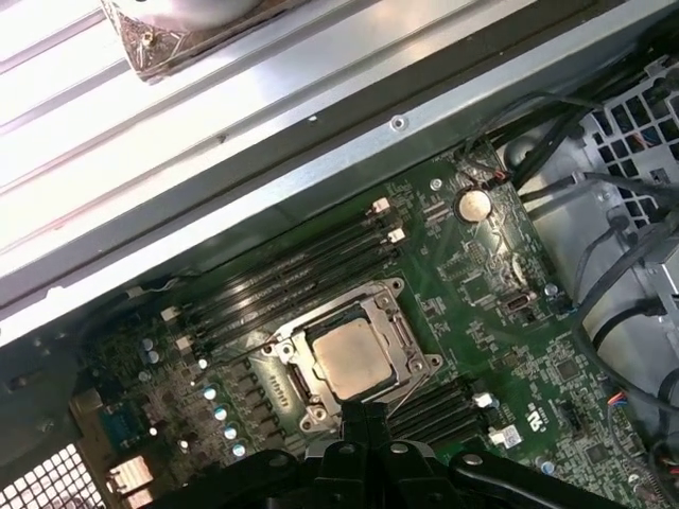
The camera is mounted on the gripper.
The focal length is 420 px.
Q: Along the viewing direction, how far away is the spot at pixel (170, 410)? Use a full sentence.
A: In camera coordinates, the spot at pixel (170, 410) has a depth of 27.7 centimetres.
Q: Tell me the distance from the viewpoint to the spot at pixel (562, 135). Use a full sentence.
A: The camera sees the spot at pixel (562, 135) at a depth of 27.3 centimetres.
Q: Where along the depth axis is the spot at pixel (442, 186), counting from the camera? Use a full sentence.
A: The spot at pixel (442, 186) appears at a camera distance of 27.2 centimetres.
